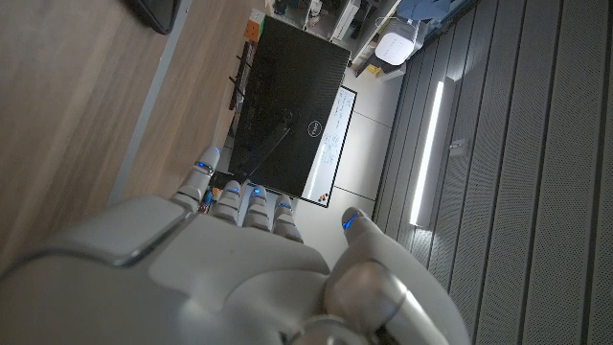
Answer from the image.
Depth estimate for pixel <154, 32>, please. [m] 0.205 m
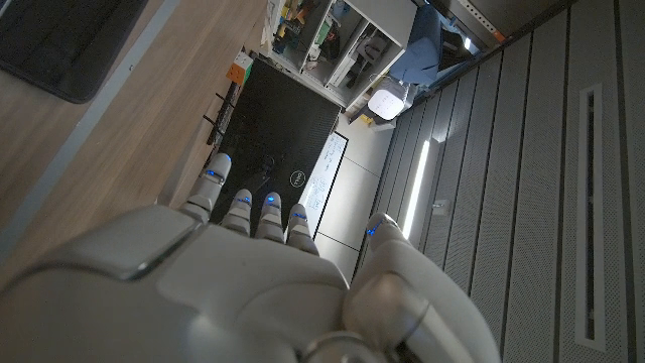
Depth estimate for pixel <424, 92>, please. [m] 2.250 m
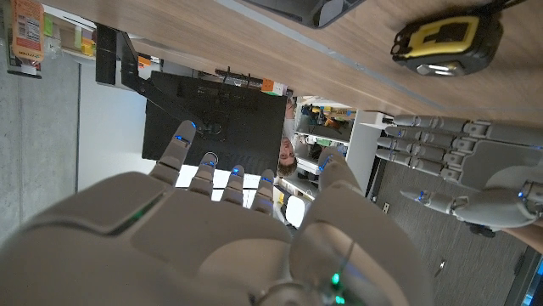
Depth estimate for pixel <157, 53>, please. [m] 0.856 m
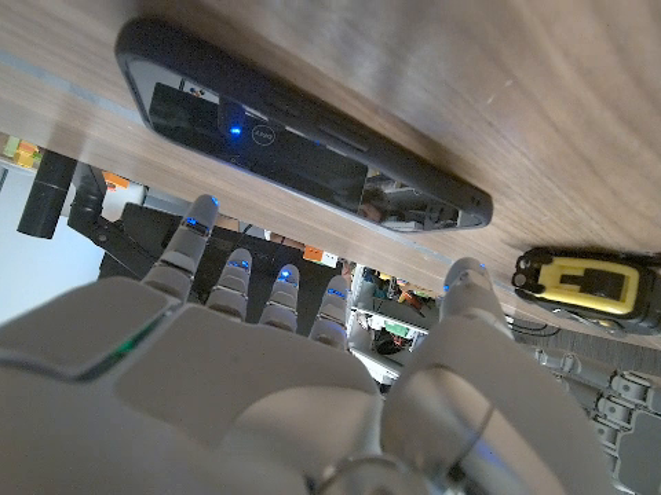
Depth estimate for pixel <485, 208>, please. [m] 0.145 m
